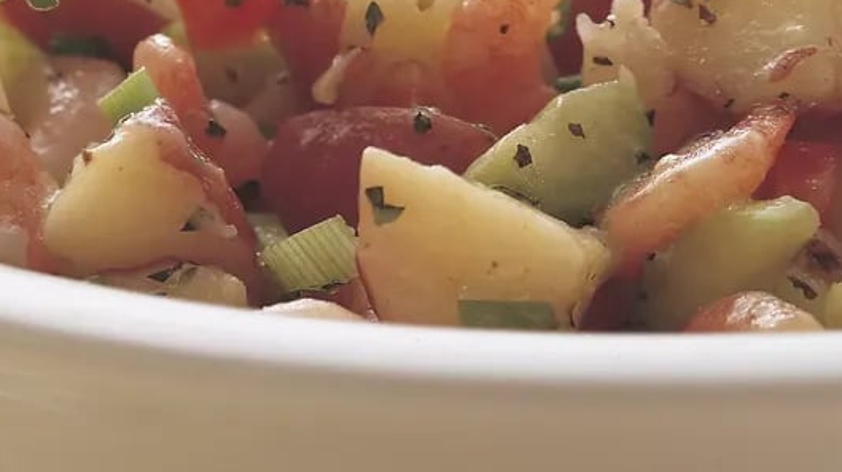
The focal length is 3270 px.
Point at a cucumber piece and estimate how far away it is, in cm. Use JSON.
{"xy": [573, 151], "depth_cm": 30.0}
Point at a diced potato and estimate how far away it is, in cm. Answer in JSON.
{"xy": [771, 10], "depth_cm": 30.5}
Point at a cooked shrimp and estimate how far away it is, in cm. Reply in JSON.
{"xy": [521, 11], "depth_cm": 31.2}
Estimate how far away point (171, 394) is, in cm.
26.8
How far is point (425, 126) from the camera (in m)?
0.31
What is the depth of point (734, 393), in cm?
25.4
